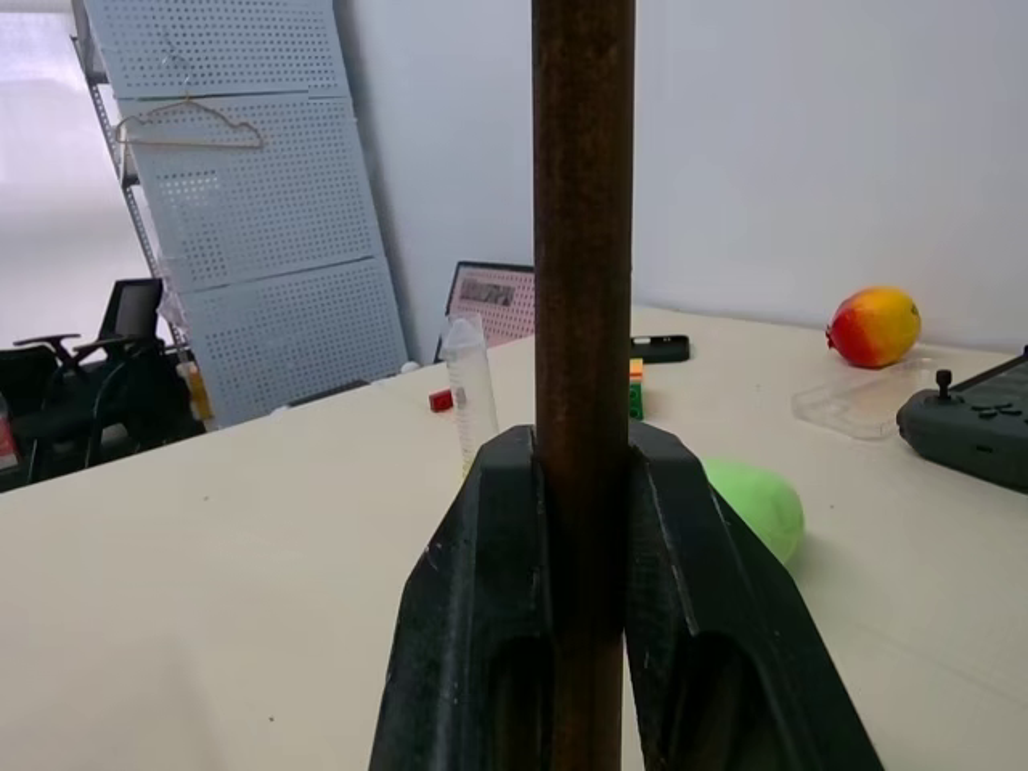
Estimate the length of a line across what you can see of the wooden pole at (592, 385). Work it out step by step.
True size ≈ 1.1 cm
Opposite edges: (535, 385), (627, 385)
Apparent size = 627 - 535 = 92 px
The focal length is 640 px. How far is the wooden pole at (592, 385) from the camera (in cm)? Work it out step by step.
Distance = focal length * true size / apparent size = 640 * 1.1 / 92 = 7.7 cm
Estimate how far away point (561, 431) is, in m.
0.080
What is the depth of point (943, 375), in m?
0.399
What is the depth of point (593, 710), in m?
0.086
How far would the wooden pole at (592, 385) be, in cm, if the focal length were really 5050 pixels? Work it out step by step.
Distance = focal length * true size / apparent size = 5050 * 1.1 / 92 = 60.4 cm
